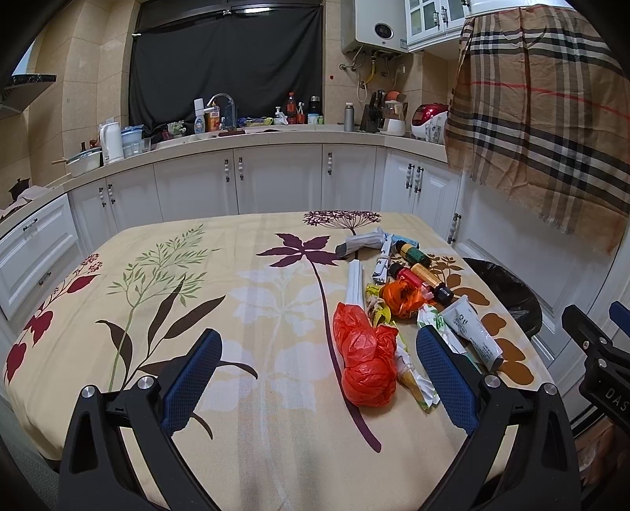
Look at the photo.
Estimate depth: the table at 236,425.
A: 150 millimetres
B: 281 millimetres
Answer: A
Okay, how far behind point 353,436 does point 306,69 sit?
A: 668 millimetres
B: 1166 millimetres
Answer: B
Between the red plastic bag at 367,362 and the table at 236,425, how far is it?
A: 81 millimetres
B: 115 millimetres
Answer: B
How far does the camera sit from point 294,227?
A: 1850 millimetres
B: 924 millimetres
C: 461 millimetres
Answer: C
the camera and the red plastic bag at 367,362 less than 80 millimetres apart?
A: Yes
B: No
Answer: B
